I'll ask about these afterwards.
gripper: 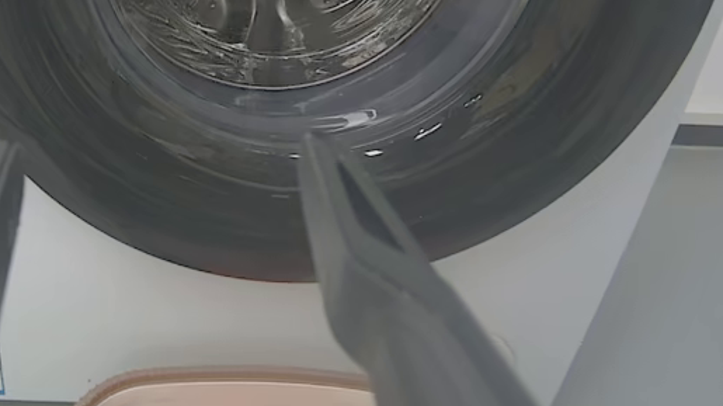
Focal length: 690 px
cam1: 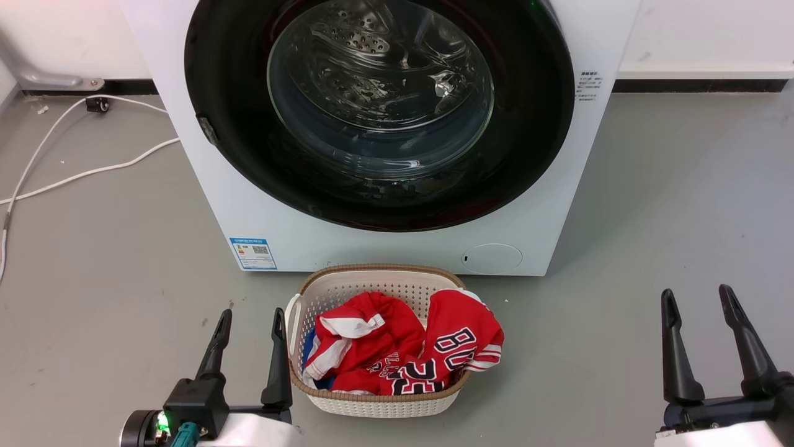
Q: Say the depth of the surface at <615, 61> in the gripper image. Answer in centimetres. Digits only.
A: 48.0
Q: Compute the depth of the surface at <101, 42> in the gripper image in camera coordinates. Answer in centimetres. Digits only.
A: 44.9
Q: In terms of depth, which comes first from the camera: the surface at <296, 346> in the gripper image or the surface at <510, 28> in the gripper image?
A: surface at <510, 28> in the gripper image
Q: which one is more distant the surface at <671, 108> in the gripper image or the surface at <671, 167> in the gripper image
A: surface at <671, 167> in the gripper image
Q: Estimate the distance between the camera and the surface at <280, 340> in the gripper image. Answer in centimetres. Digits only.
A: 63.8
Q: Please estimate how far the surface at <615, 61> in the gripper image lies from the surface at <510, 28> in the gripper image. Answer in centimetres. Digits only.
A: 6.7
